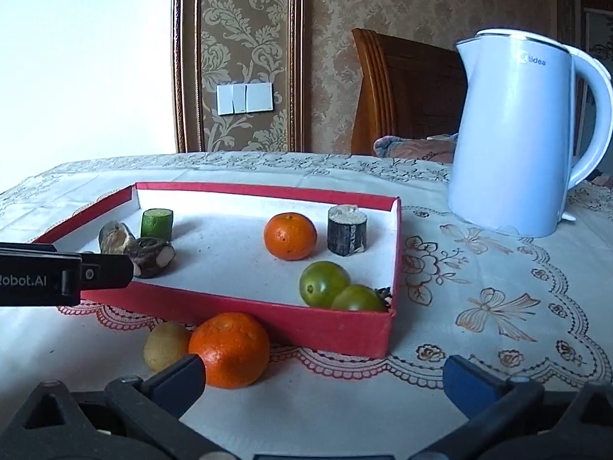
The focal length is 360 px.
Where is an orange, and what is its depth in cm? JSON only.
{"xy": [233, 344], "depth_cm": 17.3}
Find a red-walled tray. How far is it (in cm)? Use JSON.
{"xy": [222, 269], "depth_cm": 28.6}
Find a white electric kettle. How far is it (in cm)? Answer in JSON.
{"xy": [514, 173], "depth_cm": 34.8}
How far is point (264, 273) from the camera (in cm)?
28.1
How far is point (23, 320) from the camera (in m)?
0.214
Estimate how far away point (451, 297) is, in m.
0.260
